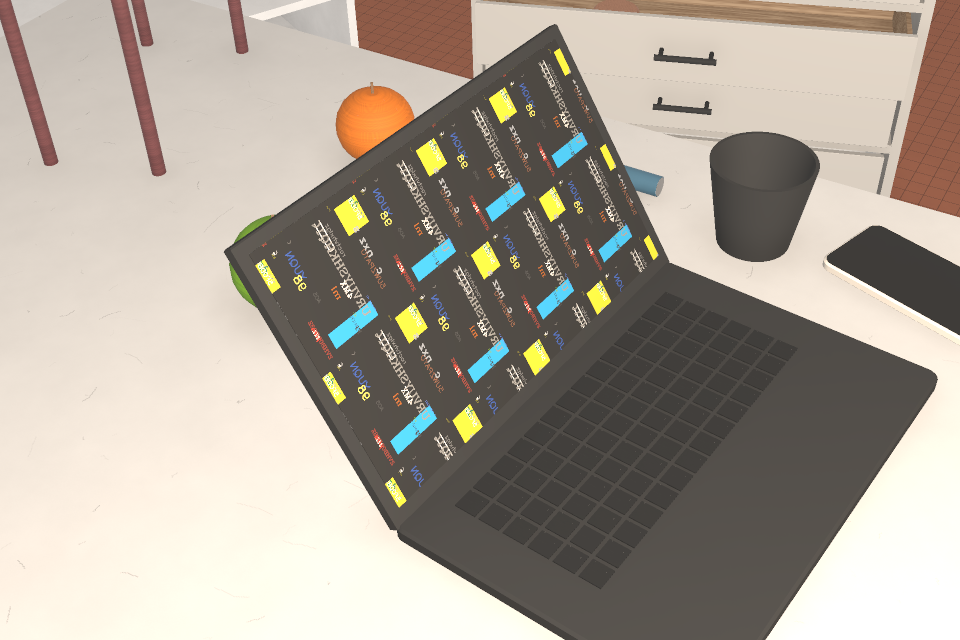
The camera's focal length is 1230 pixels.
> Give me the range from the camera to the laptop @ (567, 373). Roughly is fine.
88 cm
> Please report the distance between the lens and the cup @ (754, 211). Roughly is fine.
95 cm
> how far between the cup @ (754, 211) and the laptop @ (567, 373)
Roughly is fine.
20 cm
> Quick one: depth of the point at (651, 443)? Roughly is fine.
83 cm
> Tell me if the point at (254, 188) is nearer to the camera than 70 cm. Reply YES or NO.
NO
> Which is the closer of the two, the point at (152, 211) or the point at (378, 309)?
the point at (378, 309)
